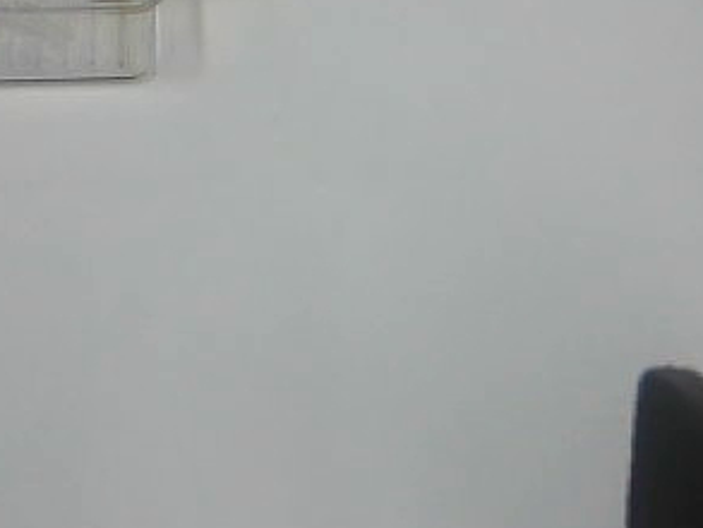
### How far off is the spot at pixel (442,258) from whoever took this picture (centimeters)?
43.0

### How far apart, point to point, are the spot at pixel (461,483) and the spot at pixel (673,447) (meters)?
0.272

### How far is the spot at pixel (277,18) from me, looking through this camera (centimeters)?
49.2

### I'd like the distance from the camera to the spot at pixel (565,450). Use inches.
15.5

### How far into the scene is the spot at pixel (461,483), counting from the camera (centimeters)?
38.2

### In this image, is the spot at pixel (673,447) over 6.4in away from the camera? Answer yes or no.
no

